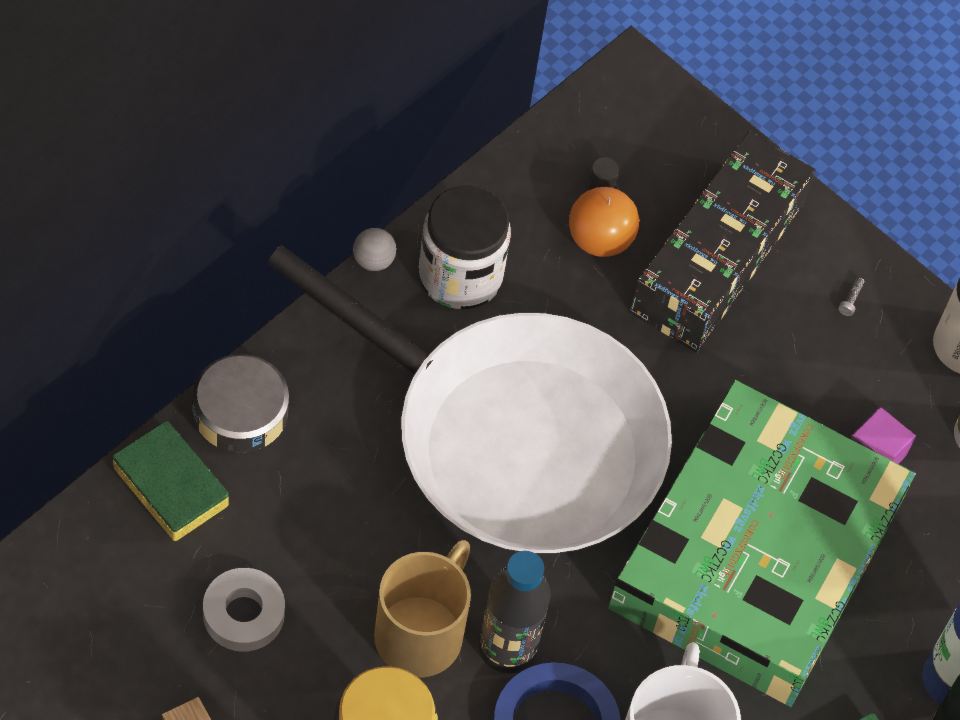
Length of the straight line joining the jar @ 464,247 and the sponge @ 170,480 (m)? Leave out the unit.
0.33
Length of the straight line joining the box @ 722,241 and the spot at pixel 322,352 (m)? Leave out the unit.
0.38
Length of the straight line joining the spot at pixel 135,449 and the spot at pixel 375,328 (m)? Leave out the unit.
0.24
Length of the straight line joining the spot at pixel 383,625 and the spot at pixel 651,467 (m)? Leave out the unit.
0.30
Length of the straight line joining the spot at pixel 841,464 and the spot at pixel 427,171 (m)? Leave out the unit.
0.66
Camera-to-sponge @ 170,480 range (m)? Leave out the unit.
2.38
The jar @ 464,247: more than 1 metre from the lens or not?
Yep.
